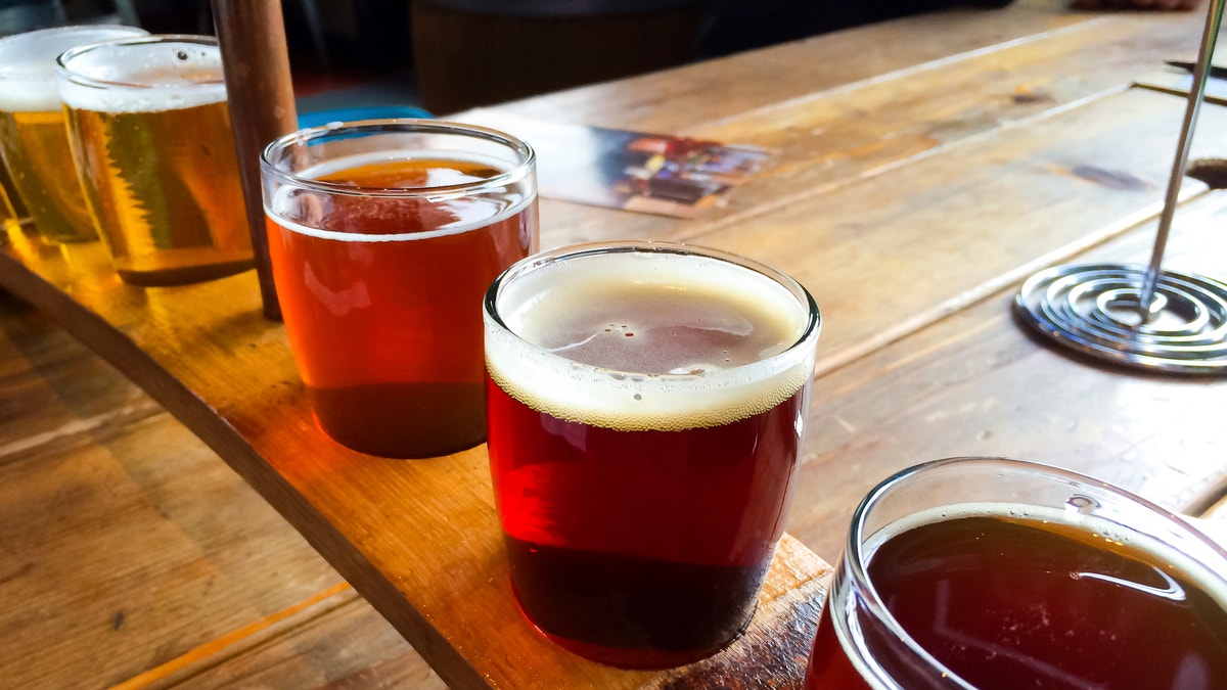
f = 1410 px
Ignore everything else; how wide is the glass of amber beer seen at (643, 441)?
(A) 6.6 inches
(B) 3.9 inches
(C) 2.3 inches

(C) 2.3 inches

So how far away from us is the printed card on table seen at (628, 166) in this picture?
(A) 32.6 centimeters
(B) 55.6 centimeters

(B) 55.6 centimeters

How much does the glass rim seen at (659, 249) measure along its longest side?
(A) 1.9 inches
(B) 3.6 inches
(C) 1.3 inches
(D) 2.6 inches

(D) 2.6 inches

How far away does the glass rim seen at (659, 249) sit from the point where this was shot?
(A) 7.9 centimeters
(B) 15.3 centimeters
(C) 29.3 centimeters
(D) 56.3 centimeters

(C) 29.3 centimeters

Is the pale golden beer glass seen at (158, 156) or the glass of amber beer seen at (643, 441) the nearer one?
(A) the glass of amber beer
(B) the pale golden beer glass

(A) the glass of amber beer

